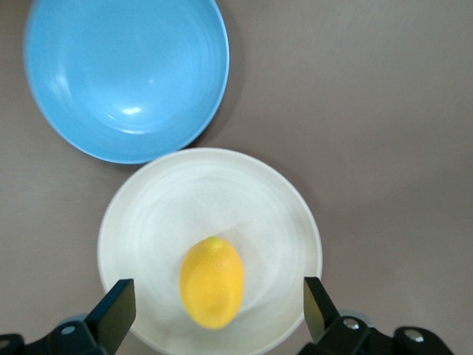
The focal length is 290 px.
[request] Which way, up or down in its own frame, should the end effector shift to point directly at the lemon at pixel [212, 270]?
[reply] down
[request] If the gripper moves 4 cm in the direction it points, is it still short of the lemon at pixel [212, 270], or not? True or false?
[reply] true
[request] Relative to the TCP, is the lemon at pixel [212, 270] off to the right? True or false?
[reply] false
